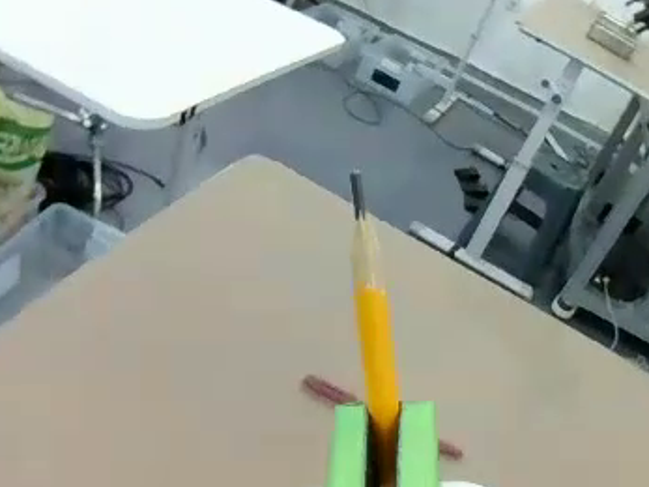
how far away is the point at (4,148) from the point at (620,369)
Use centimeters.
147.8cm
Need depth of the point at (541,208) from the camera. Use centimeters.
271.9cm
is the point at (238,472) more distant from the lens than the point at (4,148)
no
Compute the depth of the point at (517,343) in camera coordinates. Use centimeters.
66.5cm
